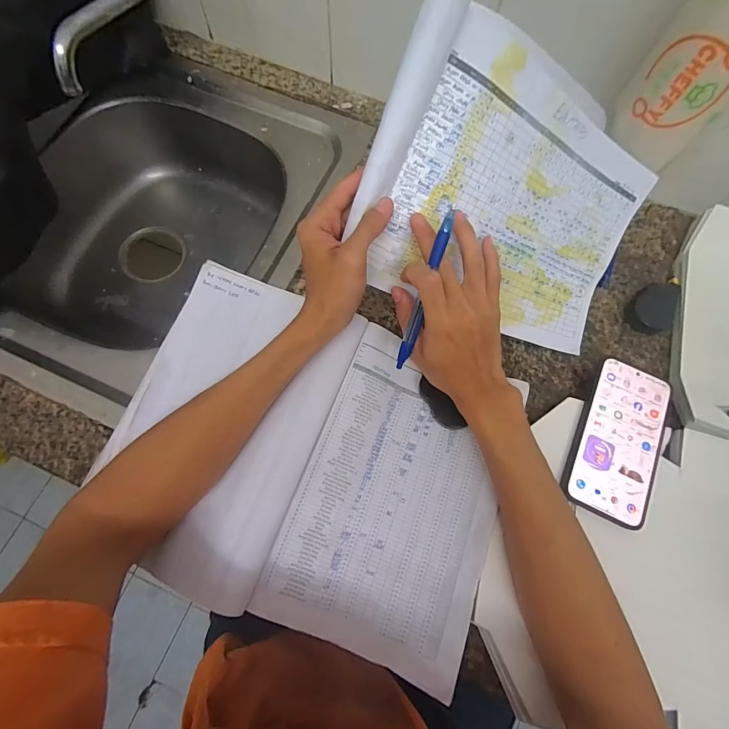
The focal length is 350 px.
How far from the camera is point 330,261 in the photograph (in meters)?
0.29

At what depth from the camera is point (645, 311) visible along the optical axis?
42.5cm

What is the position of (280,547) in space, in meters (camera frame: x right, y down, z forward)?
(-0.078, 0.170, 0.324)

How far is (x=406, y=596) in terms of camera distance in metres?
0.33

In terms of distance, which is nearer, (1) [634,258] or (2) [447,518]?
(2) [447,518]

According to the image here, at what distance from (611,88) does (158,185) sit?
0.66 meters

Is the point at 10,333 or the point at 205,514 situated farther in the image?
the point at 10,333

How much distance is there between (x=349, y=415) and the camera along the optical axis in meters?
0.36

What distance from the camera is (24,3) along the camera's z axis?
0.36m

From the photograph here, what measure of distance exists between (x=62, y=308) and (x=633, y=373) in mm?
761

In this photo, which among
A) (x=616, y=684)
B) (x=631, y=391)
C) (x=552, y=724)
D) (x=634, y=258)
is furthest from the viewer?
(x=634, y=258)

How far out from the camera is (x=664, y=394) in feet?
1.23

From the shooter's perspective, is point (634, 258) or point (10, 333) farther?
point (634, 258)

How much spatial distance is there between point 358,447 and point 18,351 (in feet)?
1.30

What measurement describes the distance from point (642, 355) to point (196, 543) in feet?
1.68

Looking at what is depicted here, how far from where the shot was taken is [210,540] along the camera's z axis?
12.30 inches

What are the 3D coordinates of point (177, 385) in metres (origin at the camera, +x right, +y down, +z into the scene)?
(-0.194, 0.022, 0.362)

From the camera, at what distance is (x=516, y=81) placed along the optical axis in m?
0.28

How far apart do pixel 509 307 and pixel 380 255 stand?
0.17m

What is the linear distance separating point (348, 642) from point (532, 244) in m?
0.42

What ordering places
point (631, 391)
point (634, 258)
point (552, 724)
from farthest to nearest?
point (634, 258) > point (631, 391) > point (552, 724)

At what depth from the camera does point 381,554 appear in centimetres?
34.0

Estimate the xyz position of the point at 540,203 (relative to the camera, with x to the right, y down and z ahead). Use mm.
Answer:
(174, -159, 345)
